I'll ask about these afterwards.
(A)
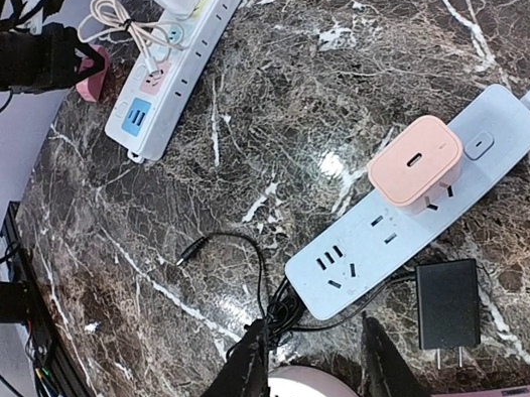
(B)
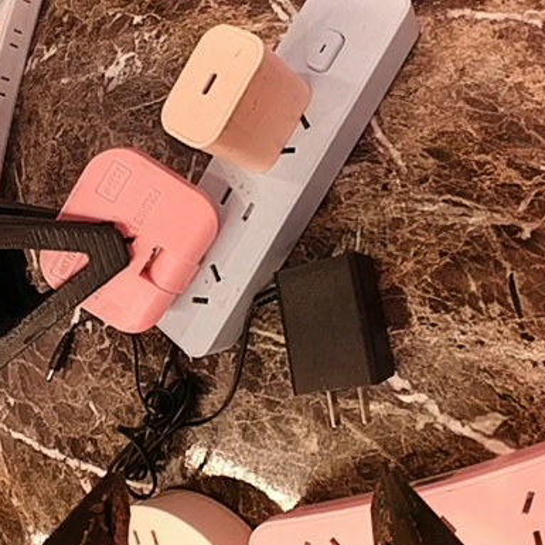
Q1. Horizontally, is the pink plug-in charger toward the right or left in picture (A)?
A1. Right

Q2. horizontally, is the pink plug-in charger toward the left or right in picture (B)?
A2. Left

